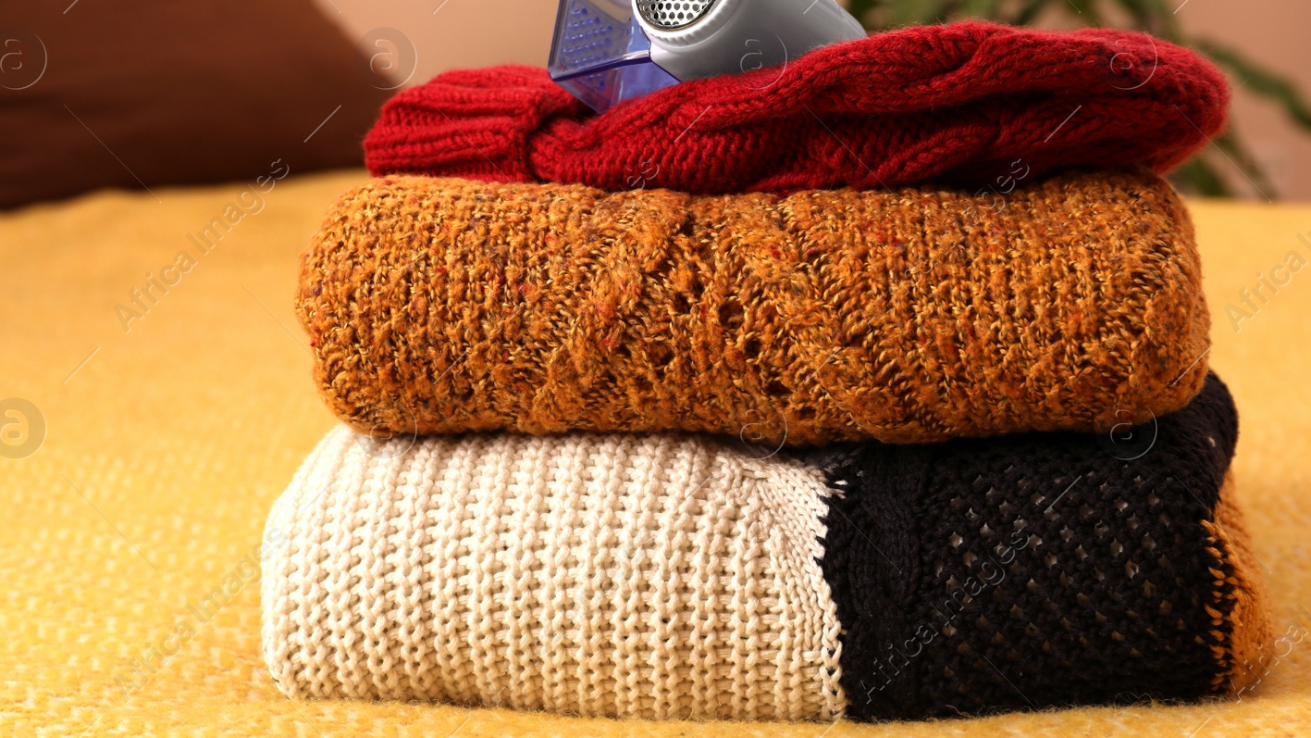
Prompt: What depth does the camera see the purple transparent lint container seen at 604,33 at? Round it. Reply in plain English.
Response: Depth: 69 cm.

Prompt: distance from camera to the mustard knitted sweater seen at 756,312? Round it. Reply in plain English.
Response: Estimated at 61 cm.

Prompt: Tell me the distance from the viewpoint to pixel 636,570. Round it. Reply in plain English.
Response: It's roughly 61 cm from the lens.

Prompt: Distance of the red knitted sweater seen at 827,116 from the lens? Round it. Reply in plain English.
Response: It's roughly 65 cm from the lens.

